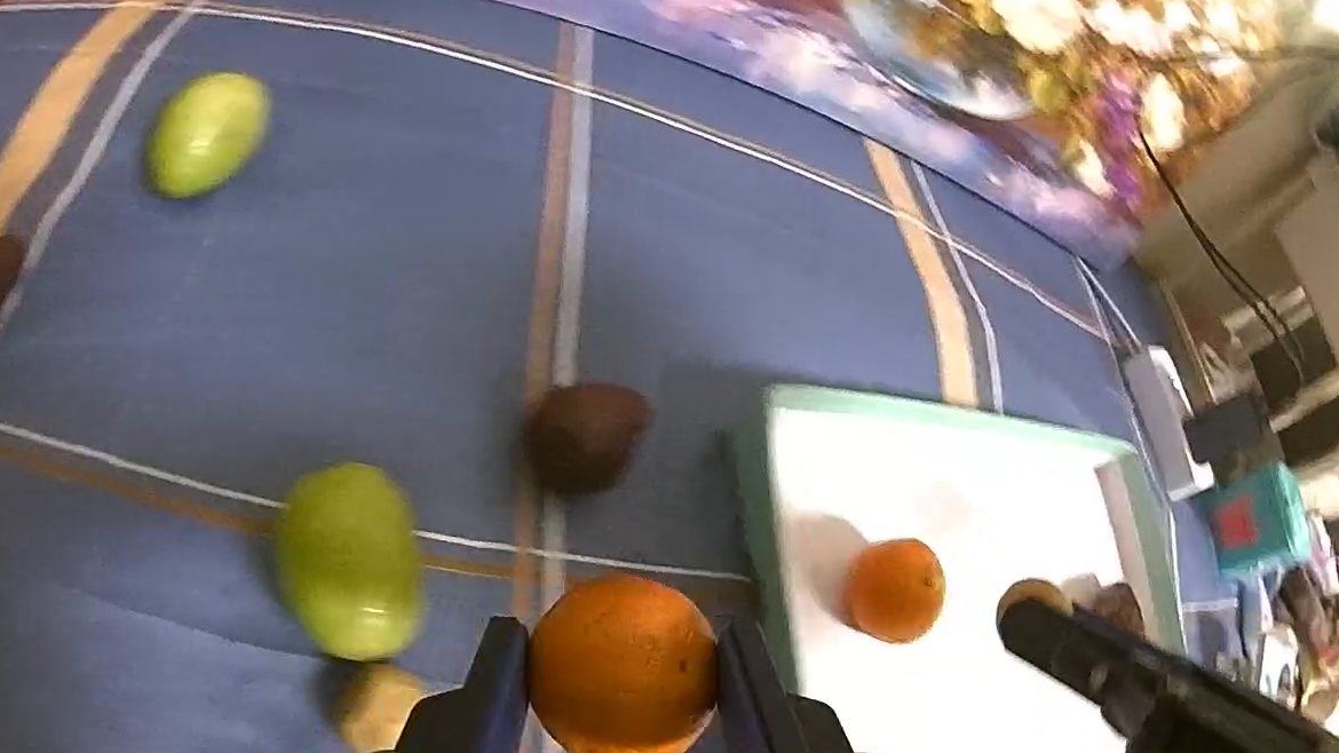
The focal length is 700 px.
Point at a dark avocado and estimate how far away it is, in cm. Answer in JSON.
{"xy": [587, 434], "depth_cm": 20.3}
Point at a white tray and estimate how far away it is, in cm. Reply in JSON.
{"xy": [948, 472], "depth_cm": 29.5}
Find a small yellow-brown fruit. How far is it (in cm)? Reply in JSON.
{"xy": [378, 706], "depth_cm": 15.8}
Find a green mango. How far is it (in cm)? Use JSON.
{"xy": [349, 560], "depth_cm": 15.6}
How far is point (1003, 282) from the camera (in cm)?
38.9
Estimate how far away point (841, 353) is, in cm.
29.3
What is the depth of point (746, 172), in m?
0.322
